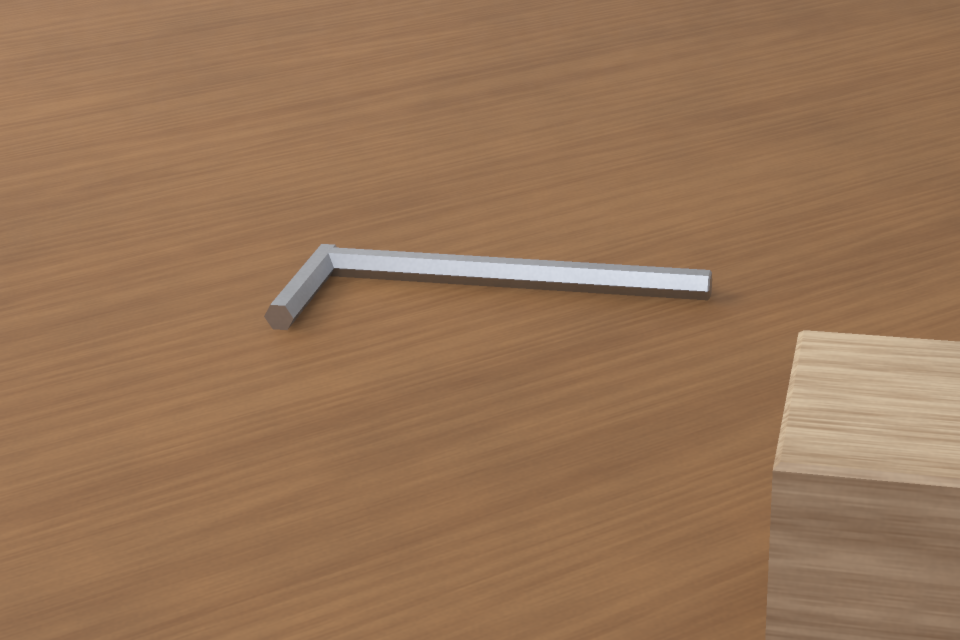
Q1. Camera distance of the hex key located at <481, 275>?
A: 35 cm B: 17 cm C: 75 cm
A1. A

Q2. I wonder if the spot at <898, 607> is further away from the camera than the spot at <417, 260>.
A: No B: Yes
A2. A

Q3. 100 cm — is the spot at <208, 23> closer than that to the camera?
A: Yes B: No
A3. A

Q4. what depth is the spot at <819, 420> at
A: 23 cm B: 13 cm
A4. A

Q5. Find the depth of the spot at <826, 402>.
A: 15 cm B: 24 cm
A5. B

